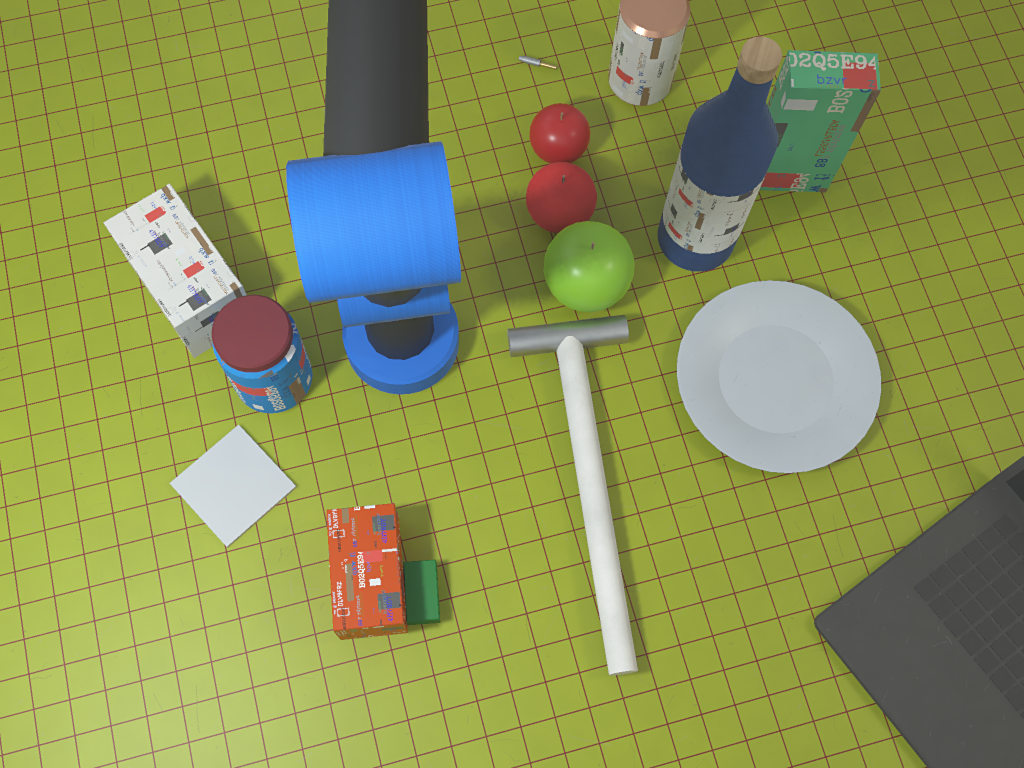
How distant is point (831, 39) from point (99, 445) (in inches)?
32.84

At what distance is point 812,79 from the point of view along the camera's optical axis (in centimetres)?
104.2

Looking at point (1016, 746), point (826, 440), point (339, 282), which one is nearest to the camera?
point (339, 282)

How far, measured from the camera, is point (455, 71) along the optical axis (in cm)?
124.8

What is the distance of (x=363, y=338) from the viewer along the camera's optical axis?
1.110 meters

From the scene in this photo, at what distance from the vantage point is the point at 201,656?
1.046 m

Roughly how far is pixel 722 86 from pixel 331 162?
679 millimetres

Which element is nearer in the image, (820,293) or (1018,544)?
(1018,544)

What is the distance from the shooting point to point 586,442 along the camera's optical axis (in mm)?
1091

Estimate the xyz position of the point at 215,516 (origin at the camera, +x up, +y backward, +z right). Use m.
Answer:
(-0.117, -1.082, -0.263)

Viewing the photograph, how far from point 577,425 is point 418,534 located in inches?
6.77

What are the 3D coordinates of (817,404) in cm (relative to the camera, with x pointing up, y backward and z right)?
(-1.9, -113.0, 28.2)

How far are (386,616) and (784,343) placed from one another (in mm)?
450

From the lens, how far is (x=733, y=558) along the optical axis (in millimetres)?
1084

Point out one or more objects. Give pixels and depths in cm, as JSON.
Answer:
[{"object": "block", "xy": [421, 592], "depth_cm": 104.7}, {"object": "box", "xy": [176, 264], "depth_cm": 108.5}]

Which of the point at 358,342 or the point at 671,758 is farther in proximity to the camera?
the point at 358,342

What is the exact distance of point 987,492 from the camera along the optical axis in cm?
109.7

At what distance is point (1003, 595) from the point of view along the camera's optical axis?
106.4 cm
